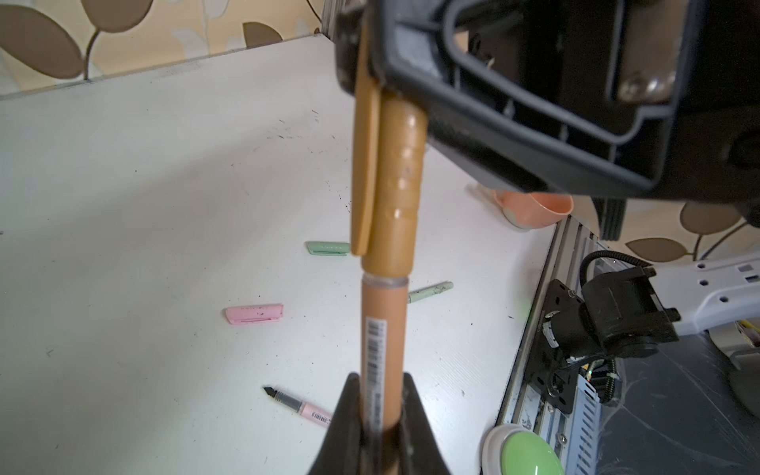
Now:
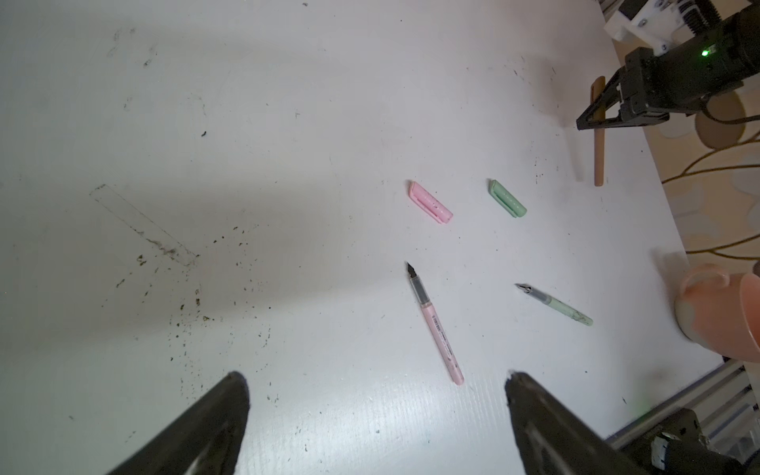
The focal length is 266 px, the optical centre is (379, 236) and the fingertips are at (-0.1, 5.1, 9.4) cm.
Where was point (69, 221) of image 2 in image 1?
out of view
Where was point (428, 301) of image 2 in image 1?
[302, 404]
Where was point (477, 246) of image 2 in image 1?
[324, 308]
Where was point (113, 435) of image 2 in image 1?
out of view
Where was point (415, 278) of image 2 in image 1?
[277, 394]
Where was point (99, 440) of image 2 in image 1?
out of view
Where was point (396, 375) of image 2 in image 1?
out of view
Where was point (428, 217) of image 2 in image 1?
[264, 324]
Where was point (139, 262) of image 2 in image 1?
out of view
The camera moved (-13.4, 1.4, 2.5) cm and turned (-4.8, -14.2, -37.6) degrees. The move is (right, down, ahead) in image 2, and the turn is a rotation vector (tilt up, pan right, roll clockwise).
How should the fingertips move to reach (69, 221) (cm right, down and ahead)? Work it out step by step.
In image 1: out of view, so can't triangulate
Estimated depth ≈ 19.2 cm
Right of the camera = (x - centre x) · depth / focal length = (69 - 379) · 19.2 / 266 = -22.4 cm
Down from the camera = (y - centre y) · depth / focal length = (221 - 236) · 19.2 / 266 = -1.1 cm
From the fingertips = (right, down, depth) - fingertips = (-22.4, -1.1, 19.2) - (-0.1, 5.1, 9.4) = (-22.3, -6.2, 9.8) cm
Is that point where the fingertips would close? no
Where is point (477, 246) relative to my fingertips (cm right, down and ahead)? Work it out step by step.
In image 1: (324, 308)
Lens distortion: small
Without the rotation = (324, 308) rotated by (4.8, 14.2, 37.6) degrees = (363, 258)
Disparity in x = 363 - 477 = -114 px
Pixels from centre = 363 - 379 = -16 px
Depth = (focal length · move right - pixels from centre · move ahead) / disparity = (266 · (-13.4) - (-16) · 2.5) / (-114) = (-3564.4 - (-40)) / (-114) = -3524.4 / (-114) = 30.9 cm
Right of the camera ≈ 11.3 cm
Down from the camera ≈ 1.0 cm
From the fingertips = (right, down, depth) - fingertips = (11.3, 1.0, 30.9) - (-0.1, 5.1, 9.4) = (11.4, -4.1, 21.5) cm
Is that point where the fingertips would close? no
